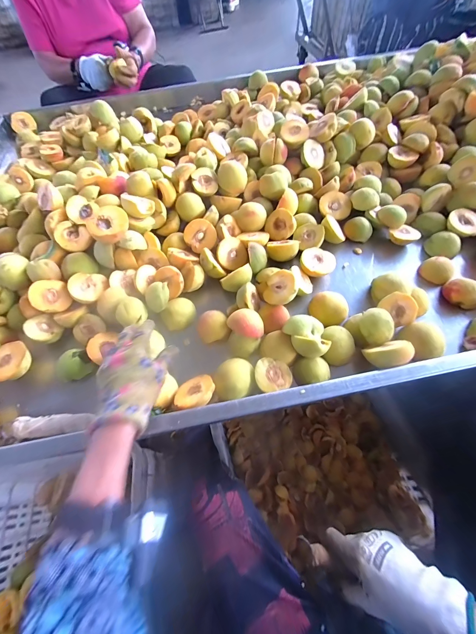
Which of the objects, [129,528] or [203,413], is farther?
[203,413]

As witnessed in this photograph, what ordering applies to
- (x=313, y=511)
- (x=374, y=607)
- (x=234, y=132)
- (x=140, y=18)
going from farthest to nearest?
(x=140, y=18) > (x=234, y=132) > (x=313, y=511) > (x=374, y=607)

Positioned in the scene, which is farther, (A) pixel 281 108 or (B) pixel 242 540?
(A) pixel 281 108

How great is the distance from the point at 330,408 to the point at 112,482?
1.391ft

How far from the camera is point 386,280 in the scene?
46.6cm

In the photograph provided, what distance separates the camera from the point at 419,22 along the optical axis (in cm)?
111.7

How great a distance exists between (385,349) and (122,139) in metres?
0.83

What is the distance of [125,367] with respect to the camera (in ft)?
1.15

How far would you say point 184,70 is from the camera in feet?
3.54

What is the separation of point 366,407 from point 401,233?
14.43 inches

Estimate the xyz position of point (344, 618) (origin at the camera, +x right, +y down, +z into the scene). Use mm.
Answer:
(138, 393, 350)

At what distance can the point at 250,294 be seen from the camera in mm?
476

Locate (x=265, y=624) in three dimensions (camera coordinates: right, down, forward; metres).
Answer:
(0.031, 0.338, 0.295)

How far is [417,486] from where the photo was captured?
504 millimetres

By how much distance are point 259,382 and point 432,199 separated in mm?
543

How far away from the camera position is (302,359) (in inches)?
16.55

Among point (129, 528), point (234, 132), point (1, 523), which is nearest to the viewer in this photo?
point (129, 528)

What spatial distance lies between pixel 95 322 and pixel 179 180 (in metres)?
0.34

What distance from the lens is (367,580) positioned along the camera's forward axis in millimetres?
313

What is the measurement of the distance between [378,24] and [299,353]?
4.707 feet

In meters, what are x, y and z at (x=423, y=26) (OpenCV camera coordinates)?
(0.782, -1.224, 1.130)

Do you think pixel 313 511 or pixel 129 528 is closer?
pixel 129 528

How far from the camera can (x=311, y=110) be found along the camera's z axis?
80.3 centimetres
